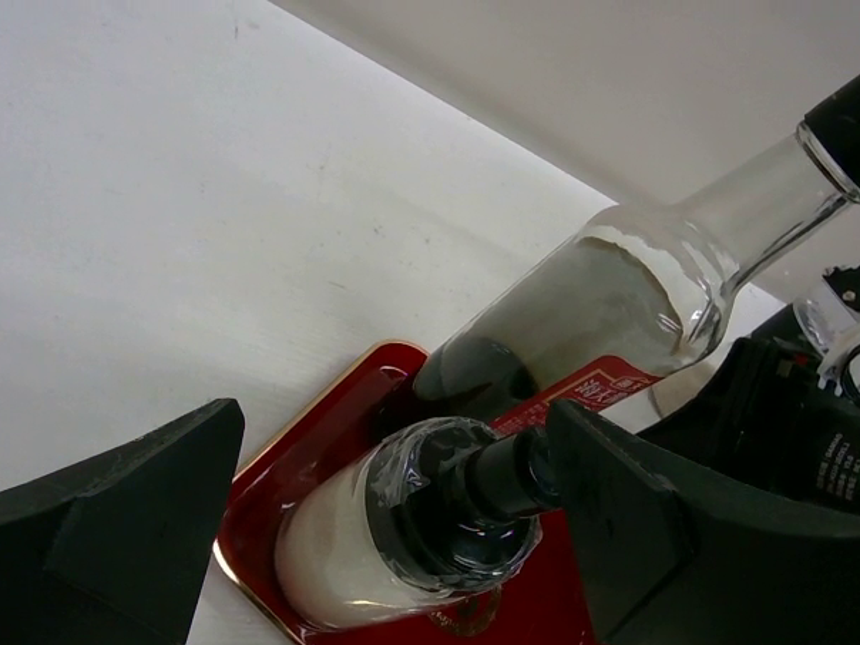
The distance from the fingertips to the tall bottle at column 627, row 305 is 9 cm.
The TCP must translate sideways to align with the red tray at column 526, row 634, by 7 cm right.
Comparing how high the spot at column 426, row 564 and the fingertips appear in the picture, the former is lower.
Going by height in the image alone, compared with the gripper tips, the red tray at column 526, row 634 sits lower.
